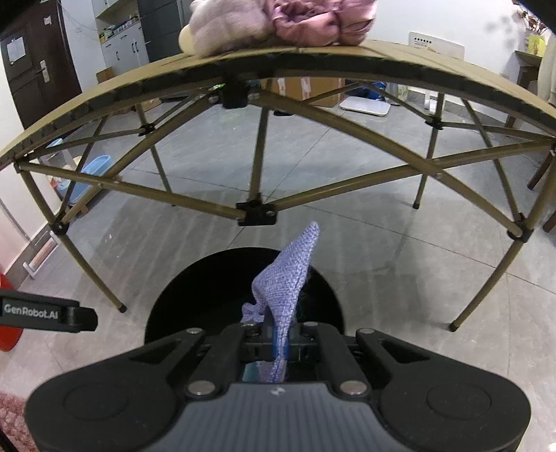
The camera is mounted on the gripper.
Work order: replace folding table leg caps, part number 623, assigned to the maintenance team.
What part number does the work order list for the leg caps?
Part number 623
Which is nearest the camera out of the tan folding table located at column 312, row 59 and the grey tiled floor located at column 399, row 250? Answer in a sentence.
That would be the tan folding table.
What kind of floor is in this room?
Grey tiles
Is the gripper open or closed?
It looks closed on a piece of lilac fabric.
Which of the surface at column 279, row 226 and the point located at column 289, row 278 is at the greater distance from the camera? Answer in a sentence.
That would be the surface at column 279, row 226.
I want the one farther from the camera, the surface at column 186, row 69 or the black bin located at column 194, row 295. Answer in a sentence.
The black bin located at column 194, row 295 is farther.
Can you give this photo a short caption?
Gripper holding lilac cloth over a black bin
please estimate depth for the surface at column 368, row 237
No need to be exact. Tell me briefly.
Close to 690 mm.
